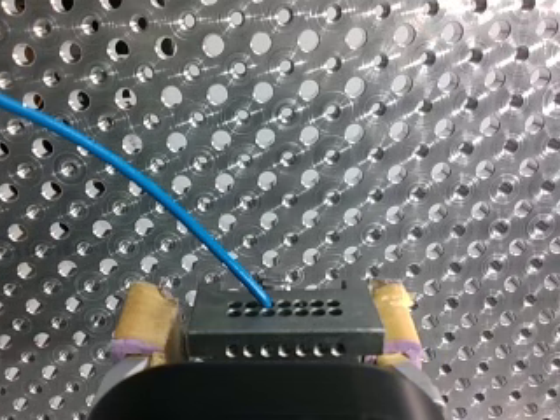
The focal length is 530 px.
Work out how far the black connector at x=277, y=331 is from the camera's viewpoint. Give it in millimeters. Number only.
100
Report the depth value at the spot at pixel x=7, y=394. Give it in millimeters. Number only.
280
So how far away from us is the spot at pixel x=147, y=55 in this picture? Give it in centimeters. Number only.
23.5
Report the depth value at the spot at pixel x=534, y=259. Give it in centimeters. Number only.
27.9
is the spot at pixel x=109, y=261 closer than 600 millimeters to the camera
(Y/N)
Y.
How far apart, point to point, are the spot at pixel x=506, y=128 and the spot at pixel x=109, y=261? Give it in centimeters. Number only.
20.4
